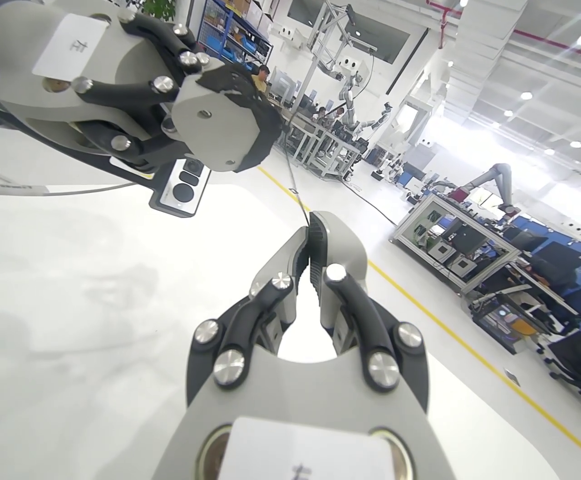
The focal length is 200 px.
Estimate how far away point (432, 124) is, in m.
5.800
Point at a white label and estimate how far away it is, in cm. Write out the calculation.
Location: (263, 449)
Edges: (227, 448), (390, 448)
Size in the image = 390 - 227 = 163 px
Real size ≈ 3.4 cm
Distance = focal length * real size / size in the image = 200 * 3.4 / 163 = 4.2 cm
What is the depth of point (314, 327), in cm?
38.5
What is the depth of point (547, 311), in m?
2.216
